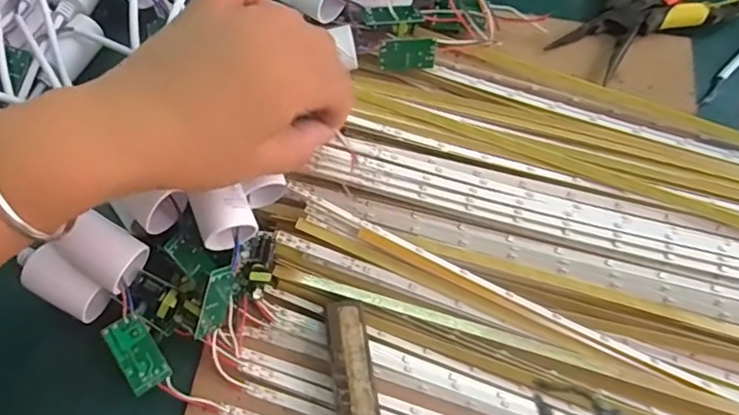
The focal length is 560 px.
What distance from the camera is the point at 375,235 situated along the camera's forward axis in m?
0.299

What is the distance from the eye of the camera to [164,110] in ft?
0.685

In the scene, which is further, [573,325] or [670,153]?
[670,153]

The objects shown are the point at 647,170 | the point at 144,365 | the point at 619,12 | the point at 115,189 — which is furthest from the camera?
the point at 619,12

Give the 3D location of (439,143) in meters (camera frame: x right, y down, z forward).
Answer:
(0.037, -0.037, 0.330)

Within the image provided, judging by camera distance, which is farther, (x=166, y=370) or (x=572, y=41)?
(x=572, y=41)

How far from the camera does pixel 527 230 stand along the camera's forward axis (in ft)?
1.029

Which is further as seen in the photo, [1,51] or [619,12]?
[619,12]

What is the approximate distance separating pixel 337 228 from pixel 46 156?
152 mm

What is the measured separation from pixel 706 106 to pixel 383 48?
0.684ft

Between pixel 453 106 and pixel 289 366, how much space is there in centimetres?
18.4

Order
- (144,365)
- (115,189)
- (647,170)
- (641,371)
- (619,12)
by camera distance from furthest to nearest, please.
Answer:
(619,12) > (647,170) > (641,371) > (144,365) > (115,189)

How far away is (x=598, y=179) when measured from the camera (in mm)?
335

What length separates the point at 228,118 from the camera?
224 mm

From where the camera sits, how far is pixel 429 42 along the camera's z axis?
14.30 inches

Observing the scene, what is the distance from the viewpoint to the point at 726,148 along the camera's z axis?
0.378 m

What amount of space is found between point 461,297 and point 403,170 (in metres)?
0.073

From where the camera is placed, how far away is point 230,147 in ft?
0.758

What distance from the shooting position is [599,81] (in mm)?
393

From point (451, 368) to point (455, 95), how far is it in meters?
0.165

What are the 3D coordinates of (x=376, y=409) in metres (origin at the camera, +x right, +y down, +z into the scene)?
(0.002, 0.099, 0.279)

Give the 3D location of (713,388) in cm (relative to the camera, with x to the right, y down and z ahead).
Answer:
(16.4, 8.9, 30.9)

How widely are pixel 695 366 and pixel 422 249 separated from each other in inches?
5.83
